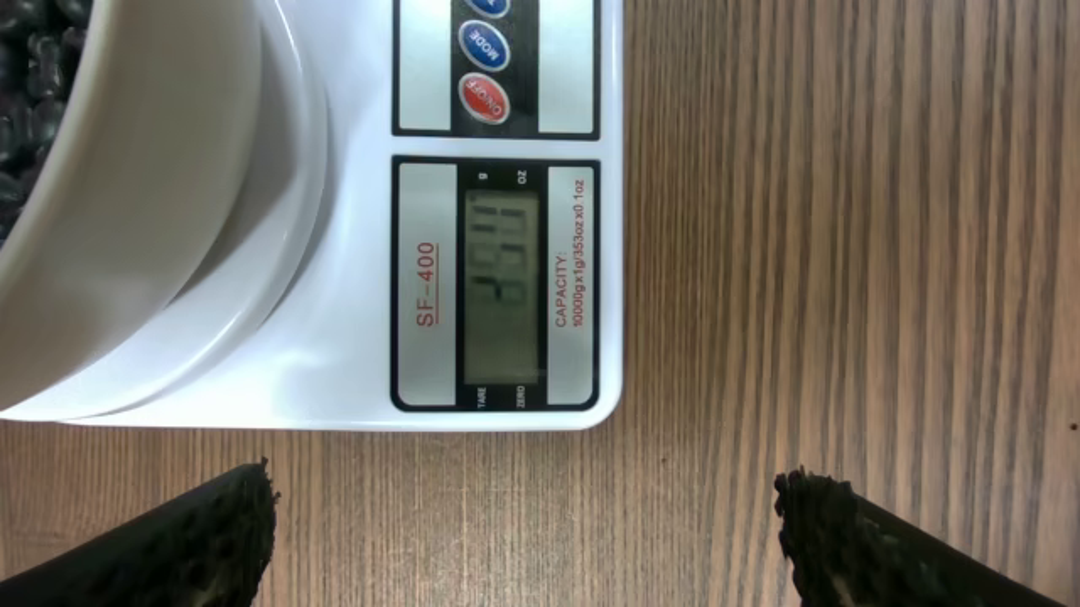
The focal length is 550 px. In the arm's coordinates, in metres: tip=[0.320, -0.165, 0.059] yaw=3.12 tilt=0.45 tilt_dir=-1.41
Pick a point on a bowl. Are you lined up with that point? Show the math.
Bowl: at (140, 179)
Spot straight below the gripper: (555, 427)
Gap right in the image: about -0.053 m
Gap up in the image: about 0.050 m
Image right, in the arm's axes = (cos(yaw), sin(yaw)) = (cos(3.12), sin(3.12)) = (-1.000, 0.022)
Image up, in the arm's axes = (-sin(yaw), cos(yaw)) = (-0.022, -1.000)
Move = gap right * image right + gap up * image up = -0.053 * (-1.000, 0.022) + 0.050 * (-0.022, -1.000) = (0.052, -0.051) m
Target = tip + move = (0.320, -0.165) + (0.052, -0.051) = (0.372, -0.216) m
Length of the move = sqrt(0.052^2 + (-0.051)^2) = 0.073 m
Lined up (within 0.02 m)? 0.073 >= 0.02, so no
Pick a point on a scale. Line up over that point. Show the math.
Scale: at (399, 302)
Spot straight below the gripper: (555, 427)
Gap right in the image: about -0.042 m
Gap up in the image: about 0.033 m
Image right, in the arm's axes = (cos(yaw), sin(yaw)) = (cos(3.12), sin(3.12)) = (-1.000, 0.022)
Image up, in the arm's axes = (-sin(yaw), cos(yaw)) = (-0.022, -1.000)
Move = gap right * image right + gap up * image up = -0.042 * (-1.000, 0.022) + 0.033 * (-0.022, -1.000) = (0.041, -0.034) m
Target = tip + move = (0.320, -0.165) + (0.041, -0.034) = (0.361, -0.199) m
Length of the move = sqrt(0.041^2 + (-0.034)^2) = 0.053 m
Lined up already (within 0.02 m)? 0.053 >= 0.02, so no
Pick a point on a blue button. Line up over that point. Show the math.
Blue button: at (485, 48)
Spot straight below the gripper: (555, 427)
Gap right in the image: about -0.020 m
Gap up in the image: about 0.102 m
Image right, in the arm's axes = (cos(yaw), sin(yaw)) = (cos(3.12), sin(3.12)) = (-1.000, 0.022)
Image up, in the arm's axes = (-sin(yaw), cos(yaw)) = (-0.022, -1.000)
Move = gap right * image right + gap up * image up = -0.020 * (-1.000, 0.022) + 0.102 * (-0.022, -1.000) = (0.018, -0.102) m
Target = tip + move = (0.320, -0.165) + (0.018, -0.102) = (0.338, -0.267) m
Length of the move = sqrt(0.018^2 + (-0.102)^2) = 0.104 m
Lined up already (within 0.02 m)? 0.104 >= 0.02, so no
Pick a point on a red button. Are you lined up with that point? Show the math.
Red button: at (485, 100)
Spot straight below the gripper: (555, 427)
Gap right in the image: about -0.020 m
Gap up in the image: about 0.088 m
Image right, in the arm's axes = (cos(yaw), sin(yaw)) = (cos(3.12), sin(3.12)) = (-1.000, 0.022)
Image up, in the arm's axes = (-sin(yaw), cos(yaw)) = (-0.022, -1.000)
Move = gap right * image right + gap up * image up = -0.020 * (-1.000, 0.022) + 0.088 * (-0.022, -1.000) = (0.018, -0.088) m
Target = tip + move = (0.320, -0.165) + (0.018, -0.088) = (0.338, -0.253) m
Length of the move = sqrt(0.018^2 + (-0.088)^2) = 0.090 m
Lined up (within 0.02 m)? 0.090 >= 0.02, so no
